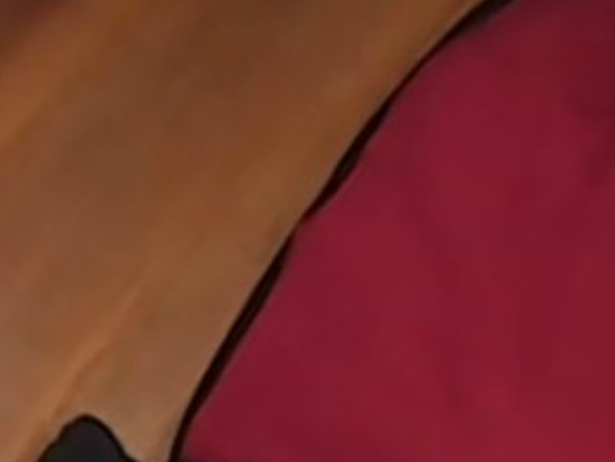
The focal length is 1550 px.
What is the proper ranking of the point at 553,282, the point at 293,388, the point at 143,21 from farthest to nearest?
the point at 143,21, the point at 553,282, the point at 293,388

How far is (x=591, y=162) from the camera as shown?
1.05m

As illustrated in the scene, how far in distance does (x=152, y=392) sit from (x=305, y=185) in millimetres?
183

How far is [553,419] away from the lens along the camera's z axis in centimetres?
90.1

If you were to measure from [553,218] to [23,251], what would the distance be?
0.34 m

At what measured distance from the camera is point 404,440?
33.79 inches

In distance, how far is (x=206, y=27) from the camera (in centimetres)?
111.4

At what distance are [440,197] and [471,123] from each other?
5.9cm

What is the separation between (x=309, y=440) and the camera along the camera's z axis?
843 millimetres

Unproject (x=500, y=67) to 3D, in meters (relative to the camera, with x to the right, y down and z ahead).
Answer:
(0.130, -0.110, 1.058)

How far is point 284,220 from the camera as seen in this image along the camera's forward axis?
96.9cm

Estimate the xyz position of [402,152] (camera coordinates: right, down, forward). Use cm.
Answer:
(6.3, -5.2, 102.7)

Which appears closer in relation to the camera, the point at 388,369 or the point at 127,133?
the point at 388,369

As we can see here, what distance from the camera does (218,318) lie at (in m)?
0.92

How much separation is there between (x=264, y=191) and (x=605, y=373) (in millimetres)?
242

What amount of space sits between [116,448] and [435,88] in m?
0.35

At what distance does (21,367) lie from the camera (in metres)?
0.91

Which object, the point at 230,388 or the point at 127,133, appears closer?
the point at 230,388

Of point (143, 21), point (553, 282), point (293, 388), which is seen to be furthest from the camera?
point (143, 21)

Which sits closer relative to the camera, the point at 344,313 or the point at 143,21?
the point at 344,313

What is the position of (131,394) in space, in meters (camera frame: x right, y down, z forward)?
(-0.101, 0.094, 0.885)

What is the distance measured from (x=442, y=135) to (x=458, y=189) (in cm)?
4.0

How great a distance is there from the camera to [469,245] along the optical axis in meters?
1.00
